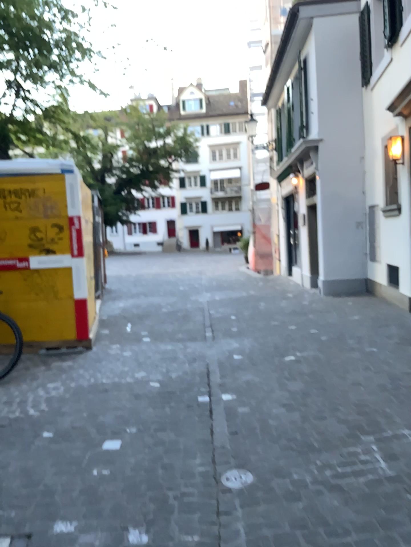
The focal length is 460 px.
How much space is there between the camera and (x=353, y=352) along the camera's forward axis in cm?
477

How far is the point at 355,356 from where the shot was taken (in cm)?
461

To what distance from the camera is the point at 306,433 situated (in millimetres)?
2982

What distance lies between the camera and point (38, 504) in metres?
2.35

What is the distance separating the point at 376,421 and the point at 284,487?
998mm

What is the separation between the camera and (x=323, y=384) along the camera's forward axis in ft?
12.8

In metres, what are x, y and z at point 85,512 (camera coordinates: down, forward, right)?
(1.20, 2.26, -0.58)

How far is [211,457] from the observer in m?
2.80

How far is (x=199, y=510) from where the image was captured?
225 centimetres

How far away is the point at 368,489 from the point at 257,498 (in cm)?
55

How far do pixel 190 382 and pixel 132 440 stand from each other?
4.22 ft

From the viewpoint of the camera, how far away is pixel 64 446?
3.04 meters

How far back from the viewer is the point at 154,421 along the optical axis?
344cm

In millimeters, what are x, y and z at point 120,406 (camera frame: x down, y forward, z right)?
(1138, 3789, -695)

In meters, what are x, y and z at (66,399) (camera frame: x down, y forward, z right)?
(1.15, 4.01, -1.20)
